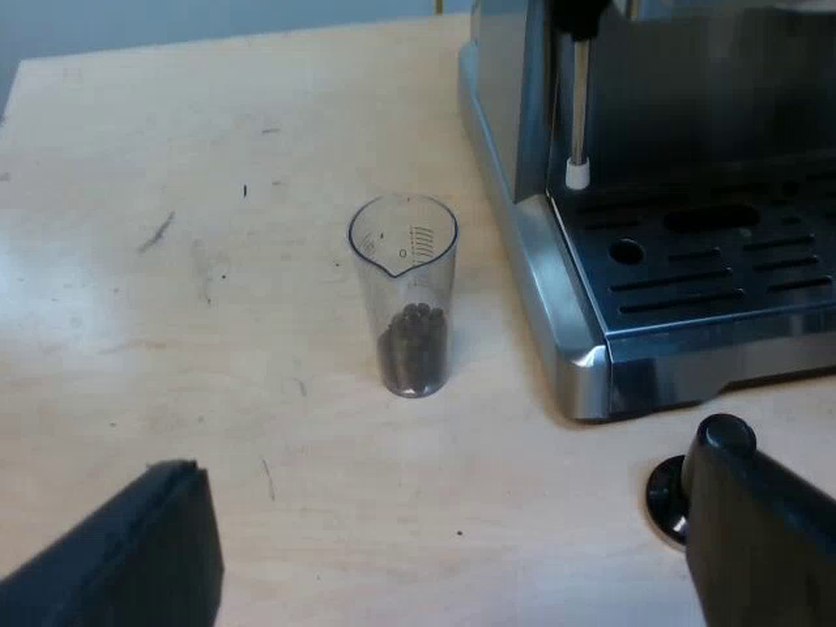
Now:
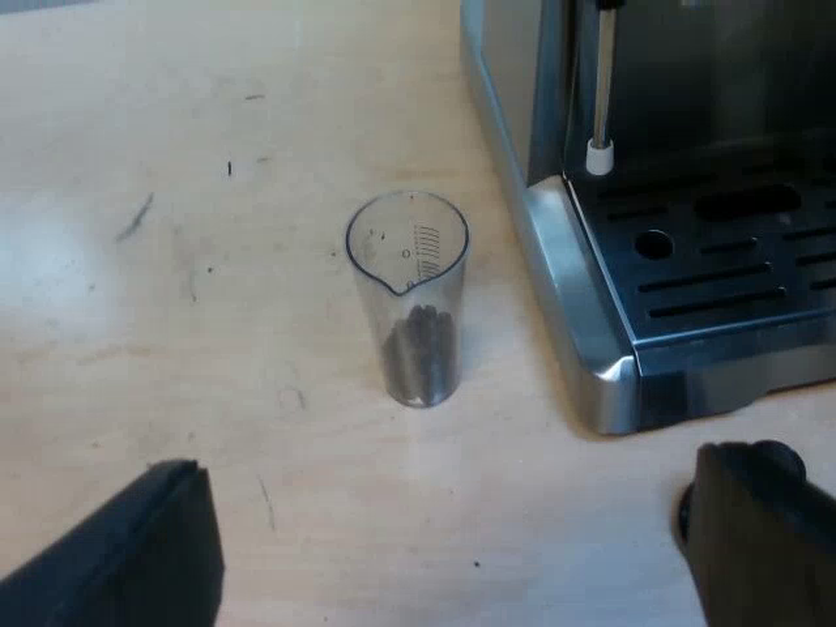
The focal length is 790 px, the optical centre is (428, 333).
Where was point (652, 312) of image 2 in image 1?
[623, 309]
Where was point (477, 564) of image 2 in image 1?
[460, 534]
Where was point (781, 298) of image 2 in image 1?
[740, 298]
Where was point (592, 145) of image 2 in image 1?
[570, 163]
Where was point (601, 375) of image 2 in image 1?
[577, 362]
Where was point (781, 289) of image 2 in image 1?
[740, 291]
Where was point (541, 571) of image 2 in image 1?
[520, 542]
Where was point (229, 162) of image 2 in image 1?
[244, 185]
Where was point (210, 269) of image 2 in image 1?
[224, 276]
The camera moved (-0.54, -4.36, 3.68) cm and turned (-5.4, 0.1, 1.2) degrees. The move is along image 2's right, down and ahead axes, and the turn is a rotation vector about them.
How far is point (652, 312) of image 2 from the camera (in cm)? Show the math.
Same point in image 1: (623, 309)
Lens distortion: small
Corrected for the turn = (623, 309) rotated by (5.4, -0.1, -1.2) degrees = (622, 230)
Parallax in y = 230 - 312 = -82 px
Pixels from centre = 230 - 333 = -103 px
Depth = (focal length * move down - pixels from centre * move ahead) / parallax = (790 * (-4.36) - (-103) * 3.68) / (-82) = (-3444.4 - (-379.04)) / (-82) = -3065.36 / (-82) = 37.4 cm
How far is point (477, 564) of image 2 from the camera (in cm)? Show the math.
Same point in image 1: (460, 534)
Lens distortion: small
Corrected for the turn = (460, 534) rotated by (5.4, -0.1, -1.2) degrees = (461, 456)
Parallax in y = 456 - 564 = -108 px
Pixels from centre = 456 - 333 = 123 px
Depth = (focal length * move down - pixels from centre * move ahead) / parallax = (790 * (-4.36) - 123 * 3.68) / (-108) = (-3444.4 - 452.64) / (-108) = -3897.04 / (-108) = 36.1 cm
